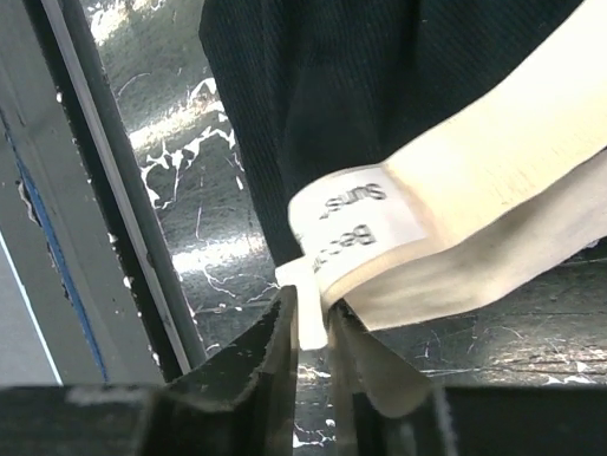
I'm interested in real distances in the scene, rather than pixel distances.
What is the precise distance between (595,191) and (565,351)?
6.4cm

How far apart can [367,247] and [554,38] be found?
0.245ft

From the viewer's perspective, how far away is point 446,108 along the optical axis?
142 mm

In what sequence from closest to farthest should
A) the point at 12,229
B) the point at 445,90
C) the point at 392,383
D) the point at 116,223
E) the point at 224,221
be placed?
the point at 392,383 < the point at 445,90 < the point at 224,221 < the point at 116,223 < the point at 12,229

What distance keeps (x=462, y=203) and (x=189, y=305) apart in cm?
17.4

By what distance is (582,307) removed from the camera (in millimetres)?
151

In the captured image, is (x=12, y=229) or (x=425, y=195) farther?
(x=12, y=229)

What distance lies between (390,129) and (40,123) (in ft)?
0.76

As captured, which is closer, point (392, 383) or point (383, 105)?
point (392, 383)

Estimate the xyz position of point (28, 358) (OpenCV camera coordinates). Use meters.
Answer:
(-0.221, 0.105, 0.371)

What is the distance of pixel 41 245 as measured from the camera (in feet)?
1.03

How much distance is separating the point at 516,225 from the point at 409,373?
0.228 feet

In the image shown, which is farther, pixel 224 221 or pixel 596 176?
pixel 224 221

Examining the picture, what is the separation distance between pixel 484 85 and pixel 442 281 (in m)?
0.06

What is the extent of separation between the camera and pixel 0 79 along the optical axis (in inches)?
11.51

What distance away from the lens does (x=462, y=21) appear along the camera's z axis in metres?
0.13

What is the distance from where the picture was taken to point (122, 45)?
9.24 inches

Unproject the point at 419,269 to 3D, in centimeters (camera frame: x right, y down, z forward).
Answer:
(3.6, 1.3, 14.1)

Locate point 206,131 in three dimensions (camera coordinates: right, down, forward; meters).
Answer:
(-0.046, -0.045, 0.220)

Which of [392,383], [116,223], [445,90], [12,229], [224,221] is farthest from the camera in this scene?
[12,229]

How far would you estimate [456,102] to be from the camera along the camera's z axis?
0.14m

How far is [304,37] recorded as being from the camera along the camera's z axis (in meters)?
0.16

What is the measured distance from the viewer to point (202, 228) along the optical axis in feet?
0.78
